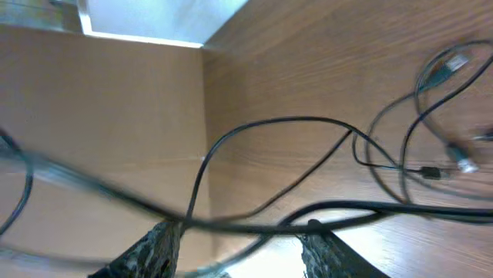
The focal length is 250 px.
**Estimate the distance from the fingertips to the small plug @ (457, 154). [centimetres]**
approximately 29.5 centimetres

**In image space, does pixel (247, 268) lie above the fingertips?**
no

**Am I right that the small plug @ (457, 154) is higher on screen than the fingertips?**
yes

